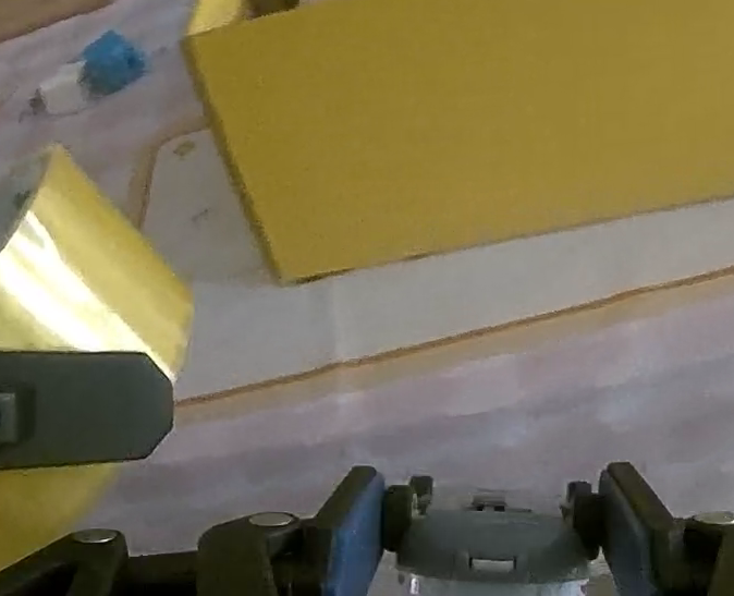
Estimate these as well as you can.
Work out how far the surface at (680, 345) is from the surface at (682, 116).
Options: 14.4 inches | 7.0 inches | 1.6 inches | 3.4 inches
3.4 inches
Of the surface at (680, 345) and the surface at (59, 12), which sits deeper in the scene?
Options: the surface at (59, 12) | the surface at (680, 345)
the surface at (59, 12)
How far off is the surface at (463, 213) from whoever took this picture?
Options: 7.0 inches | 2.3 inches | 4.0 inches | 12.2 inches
12.2 inches
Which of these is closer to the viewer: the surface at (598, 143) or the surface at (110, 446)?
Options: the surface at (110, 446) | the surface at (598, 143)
the surface at (110, 446)
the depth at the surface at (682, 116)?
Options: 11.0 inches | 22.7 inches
11.0 inches
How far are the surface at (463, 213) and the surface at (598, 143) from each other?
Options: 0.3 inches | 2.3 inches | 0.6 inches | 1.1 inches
2.3 inches
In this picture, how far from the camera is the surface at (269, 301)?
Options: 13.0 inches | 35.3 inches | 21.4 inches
13.0 inches
